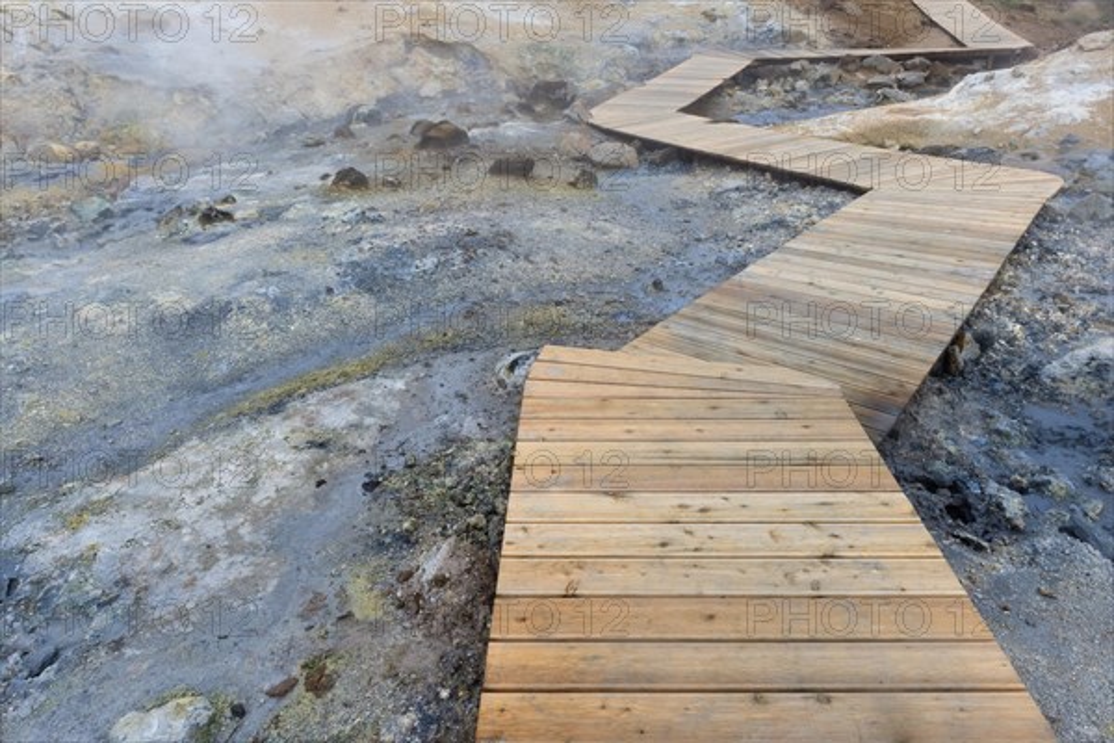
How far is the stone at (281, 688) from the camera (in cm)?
305.9
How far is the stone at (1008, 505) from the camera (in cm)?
386.7
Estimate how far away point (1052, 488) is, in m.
4.055
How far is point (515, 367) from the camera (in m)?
5.035
